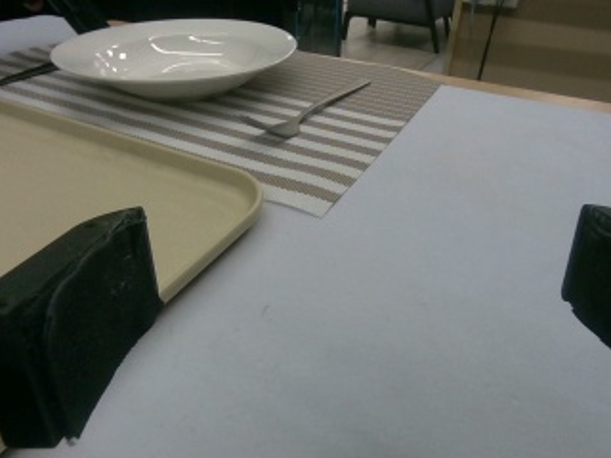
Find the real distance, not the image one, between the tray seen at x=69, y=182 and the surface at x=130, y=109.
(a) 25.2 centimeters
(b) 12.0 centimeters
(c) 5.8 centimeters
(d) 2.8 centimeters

(b) 12.0 centimeters

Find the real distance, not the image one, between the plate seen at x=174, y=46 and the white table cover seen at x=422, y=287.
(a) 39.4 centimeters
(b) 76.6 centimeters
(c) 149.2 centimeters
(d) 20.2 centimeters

(a) 39.4 centimeters

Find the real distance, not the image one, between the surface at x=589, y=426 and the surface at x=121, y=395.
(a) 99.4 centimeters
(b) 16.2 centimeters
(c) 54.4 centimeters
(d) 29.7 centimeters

(b) 16.2 centimeters

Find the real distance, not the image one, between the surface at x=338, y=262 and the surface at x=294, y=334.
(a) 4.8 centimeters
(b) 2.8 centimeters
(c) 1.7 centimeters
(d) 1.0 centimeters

(a) 4.8 centimeters

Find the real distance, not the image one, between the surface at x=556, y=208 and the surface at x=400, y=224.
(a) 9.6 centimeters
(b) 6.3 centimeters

(a) 9.6 centimeters

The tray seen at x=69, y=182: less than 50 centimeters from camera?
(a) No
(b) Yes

(b) Yes

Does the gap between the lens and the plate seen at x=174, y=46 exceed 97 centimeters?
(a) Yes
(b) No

(b) No

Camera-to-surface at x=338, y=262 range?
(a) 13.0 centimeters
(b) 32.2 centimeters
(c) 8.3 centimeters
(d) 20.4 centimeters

(d) 20.4 centimeters

